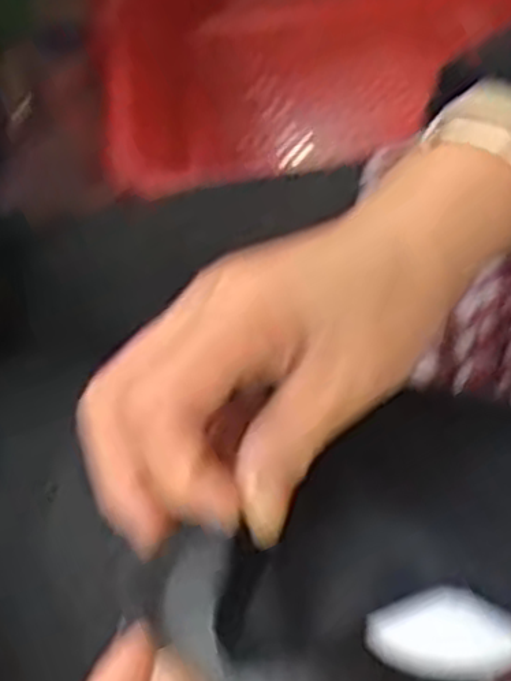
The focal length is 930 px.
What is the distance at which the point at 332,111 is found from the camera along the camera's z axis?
1.031 meters

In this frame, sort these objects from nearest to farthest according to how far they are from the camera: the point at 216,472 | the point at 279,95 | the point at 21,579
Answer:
the point at 216,472
the point at 21,579
the point at 279,95

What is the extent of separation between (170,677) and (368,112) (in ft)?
2.835

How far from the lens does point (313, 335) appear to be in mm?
279

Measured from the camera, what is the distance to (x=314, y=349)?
280 mm

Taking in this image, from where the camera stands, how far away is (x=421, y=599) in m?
0.283

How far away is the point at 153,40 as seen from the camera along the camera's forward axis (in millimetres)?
978

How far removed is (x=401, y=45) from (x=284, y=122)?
158 mm

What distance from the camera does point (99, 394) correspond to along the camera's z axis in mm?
291

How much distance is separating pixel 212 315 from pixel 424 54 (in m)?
0.862

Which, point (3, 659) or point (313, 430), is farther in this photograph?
point (3, 659)

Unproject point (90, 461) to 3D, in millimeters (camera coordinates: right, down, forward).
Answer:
(-52, 38, 289)

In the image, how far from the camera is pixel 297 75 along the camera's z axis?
1.008m

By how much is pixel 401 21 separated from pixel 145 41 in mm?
281

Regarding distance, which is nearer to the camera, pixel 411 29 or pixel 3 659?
pixel 3 659

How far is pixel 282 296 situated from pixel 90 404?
0.231ft

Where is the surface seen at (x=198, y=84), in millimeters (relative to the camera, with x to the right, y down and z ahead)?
(-66, -293, 1085)

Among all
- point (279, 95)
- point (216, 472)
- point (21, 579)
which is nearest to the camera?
point (216, 472)

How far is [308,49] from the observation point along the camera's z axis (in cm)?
100.9

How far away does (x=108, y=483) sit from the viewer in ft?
0.941

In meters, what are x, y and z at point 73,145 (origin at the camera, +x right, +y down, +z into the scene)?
(-0.196, -0.208, 1.007)

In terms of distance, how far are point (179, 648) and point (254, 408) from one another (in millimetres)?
78

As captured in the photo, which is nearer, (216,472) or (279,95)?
(216,472)
